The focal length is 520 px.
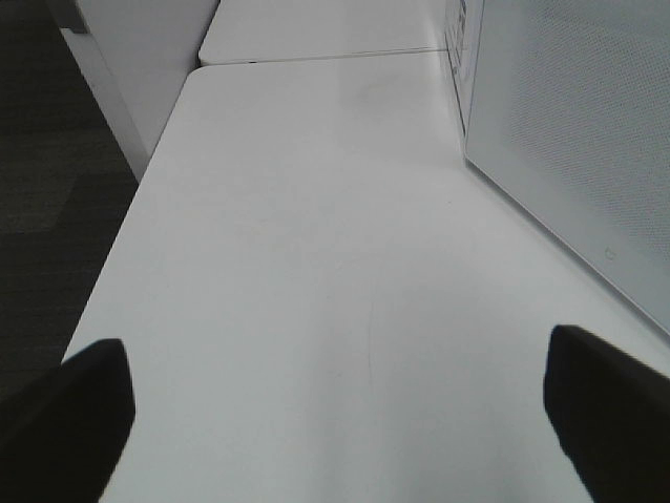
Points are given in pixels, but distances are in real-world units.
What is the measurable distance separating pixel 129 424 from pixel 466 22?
0.497 metres

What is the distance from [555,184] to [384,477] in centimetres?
26.0

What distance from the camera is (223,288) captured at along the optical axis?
461mm

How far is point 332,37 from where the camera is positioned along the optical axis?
2.421 feet

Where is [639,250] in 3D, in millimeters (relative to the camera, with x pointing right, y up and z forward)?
(215, 1, 371)

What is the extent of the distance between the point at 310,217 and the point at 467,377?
0.699 feet

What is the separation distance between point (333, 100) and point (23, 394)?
0.586 metres

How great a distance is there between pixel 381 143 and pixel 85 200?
4.486 feet

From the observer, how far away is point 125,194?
5.391 feet

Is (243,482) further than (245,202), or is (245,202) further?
(245,202)

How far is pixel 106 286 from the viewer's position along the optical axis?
47.4cm

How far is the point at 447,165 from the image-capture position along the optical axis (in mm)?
538

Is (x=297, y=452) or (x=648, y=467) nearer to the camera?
(x=648, y=467)

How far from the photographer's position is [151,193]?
55.3cm

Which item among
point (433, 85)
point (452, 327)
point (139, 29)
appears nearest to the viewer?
point (452, 327)

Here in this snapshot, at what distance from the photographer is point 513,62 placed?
415mm

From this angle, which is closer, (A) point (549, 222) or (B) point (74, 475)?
(B) point (74, 475)

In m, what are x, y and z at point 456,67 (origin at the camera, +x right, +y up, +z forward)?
(0.142, 0.215, 0.600)

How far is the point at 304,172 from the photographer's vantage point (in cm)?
55.3

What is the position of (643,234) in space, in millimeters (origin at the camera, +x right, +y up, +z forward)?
(212, 12, 361)

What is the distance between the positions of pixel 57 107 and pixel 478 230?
2044 millimetres

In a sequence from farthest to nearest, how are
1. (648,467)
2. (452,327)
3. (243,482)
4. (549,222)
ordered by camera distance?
(549,222) > (452,327) > (243,482) > (648,467)

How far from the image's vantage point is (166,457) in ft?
1.208
